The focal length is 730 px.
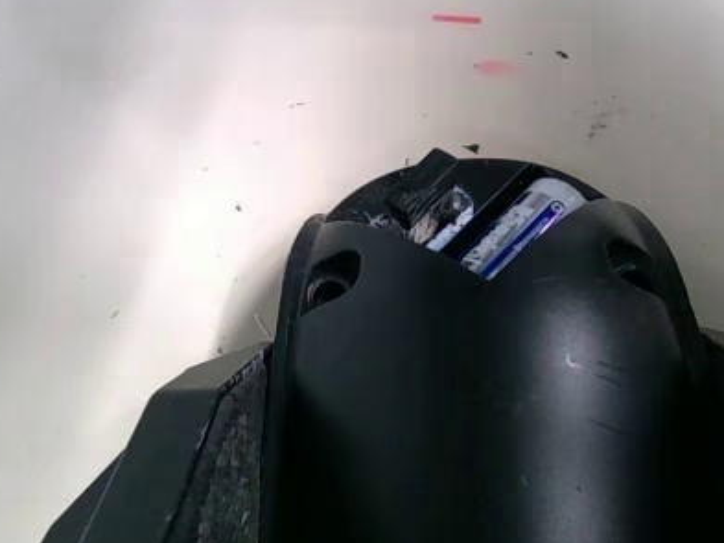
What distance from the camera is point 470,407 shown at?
0.084 metres

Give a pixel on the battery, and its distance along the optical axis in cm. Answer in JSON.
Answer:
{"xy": [505, 227], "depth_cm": 11.1}

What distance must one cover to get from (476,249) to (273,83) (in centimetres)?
7.4

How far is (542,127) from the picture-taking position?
14.8cm

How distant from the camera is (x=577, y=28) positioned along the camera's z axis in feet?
0.542

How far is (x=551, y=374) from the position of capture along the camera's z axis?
85 mm

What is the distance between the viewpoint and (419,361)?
8.8 cm

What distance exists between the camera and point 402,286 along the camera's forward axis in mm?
95

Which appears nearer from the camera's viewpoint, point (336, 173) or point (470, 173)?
point (470, 173)

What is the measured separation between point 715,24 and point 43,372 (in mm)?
159

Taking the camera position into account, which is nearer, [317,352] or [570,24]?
[317,352]

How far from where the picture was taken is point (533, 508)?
77 millimetres

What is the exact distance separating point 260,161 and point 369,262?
5.8 centimetres

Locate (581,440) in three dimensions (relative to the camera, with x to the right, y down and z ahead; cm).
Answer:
(2.5, 1.9, 8.1)

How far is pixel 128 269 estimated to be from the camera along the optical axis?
5.34 inches

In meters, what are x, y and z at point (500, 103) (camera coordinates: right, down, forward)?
(0.030, -0.036, 0.153)

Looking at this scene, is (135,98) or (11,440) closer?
(11,440)

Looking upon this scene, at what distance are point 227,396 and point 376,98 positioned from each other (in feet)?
0.320
